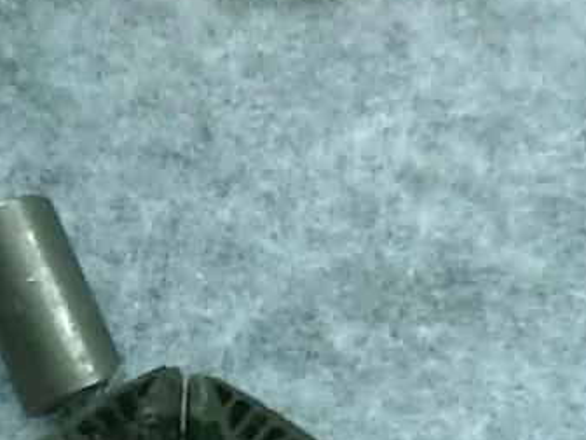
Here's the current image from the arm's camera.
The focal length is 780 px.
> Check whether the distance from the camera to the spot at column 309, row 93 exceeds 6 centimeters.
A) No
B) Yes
B) Yes
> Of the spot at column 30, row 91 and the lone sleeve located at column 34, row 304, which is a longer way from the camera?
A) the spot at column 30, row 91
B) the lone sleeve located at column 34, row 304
A) the spot at column 30, row 91
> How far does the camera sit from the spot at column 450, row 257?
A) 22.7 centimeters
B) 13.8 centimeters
B) 13.8 centimeters
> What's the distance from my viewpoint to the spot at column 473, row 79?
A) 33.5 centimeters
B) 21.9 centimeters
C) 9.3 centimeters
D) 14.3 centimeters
D) 14.3 centimeters
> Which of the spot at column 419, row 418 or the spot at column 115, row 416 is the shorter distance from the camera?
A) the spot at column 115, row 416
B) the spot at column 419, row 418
A) the spot at column 115, row 416
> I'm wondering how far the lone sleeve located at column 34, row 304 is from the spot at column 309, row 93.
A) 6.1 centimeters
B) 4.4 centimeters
A) 6.1 centimeters
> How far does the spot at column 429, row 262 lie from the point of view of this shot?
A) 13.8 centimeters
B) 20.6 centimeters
A) 13.8 centimeters
